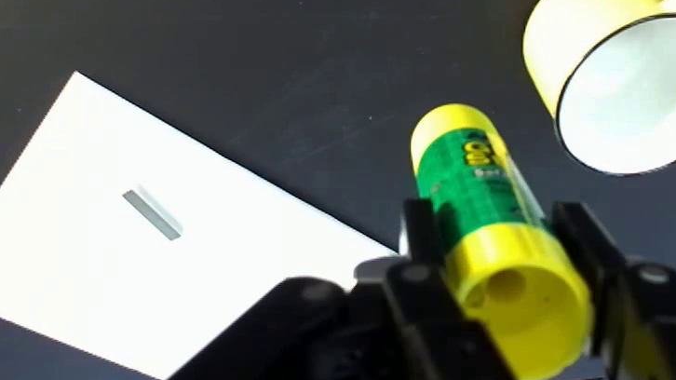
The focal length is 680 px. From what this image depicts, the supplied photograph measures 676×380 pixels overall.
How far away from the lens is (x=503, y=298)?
157 mm

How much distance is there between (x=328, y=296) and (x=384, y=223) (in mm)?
381

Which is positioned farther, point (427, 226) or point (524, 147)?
point (524, 147)

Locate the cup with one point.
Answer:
(595, 32)

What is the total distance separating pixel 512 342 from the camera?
0.153 metres

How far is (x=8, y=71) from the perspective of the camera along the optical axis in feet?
1.343

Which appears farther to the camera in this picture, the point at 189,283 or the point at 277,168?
the point at 189,283

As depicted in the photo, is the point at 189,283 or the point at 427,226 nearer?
the point at 427,226

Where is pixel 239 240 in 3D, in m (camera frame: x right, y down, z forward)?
(-0.070, 0.036, 0.495)

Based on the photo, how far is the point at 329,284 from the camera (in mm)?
123

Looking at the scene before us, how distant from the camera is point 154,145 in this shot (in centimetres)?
44.4

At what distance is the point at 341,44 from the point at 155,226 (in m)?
0.179

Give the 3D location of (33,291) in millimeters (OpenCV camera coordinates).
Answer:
(-221, 73, 513)

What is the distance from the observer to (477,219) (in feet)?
0.502

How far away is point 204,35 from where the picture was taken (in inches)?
15.81

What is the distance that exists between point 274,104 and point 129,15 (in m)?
0.099

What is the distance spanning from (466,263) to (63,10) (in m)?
0.325

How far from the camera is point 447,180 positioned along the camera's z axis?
17.5 centimetres
